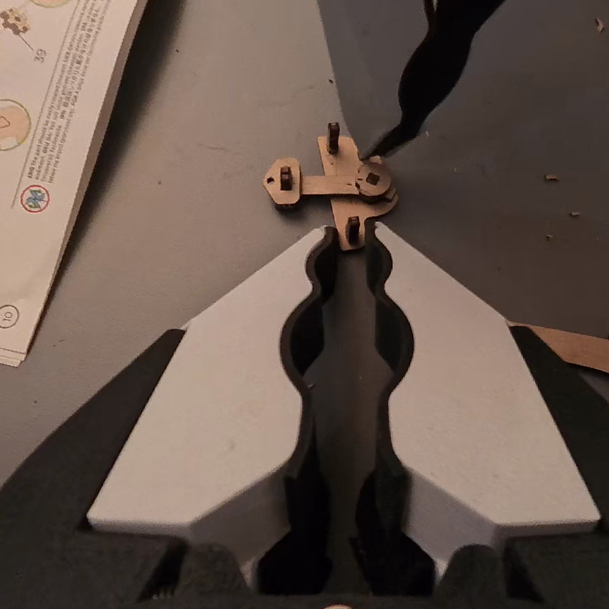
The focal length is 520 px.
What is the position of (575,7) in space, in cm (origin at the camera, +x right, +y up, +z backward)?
(9.8, 10.6, -17.1)

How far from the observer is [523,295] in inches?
5.87

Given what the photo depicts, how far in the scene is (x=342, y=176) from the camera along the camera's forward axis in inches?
6.09

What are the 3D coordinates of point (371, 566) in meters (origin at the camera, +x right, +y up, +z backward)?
(0.018, -0.066, -0.135)

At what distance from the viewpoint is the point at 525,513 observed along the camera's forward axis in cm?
6.4

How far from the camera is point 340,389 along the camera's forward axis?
146mm

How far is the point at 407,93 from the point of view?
12.3 cm

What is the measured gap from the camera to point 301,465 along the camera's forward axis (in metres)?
0.074

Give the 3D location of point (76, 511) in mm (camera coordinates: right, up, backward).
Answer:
(-28, -26, -71)

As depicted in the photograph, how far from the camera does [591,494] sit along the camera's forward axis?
6.5 cm

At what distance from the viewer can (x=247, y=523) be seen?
71 millimetres

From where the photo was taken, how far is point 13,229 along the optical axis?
0.503 feet
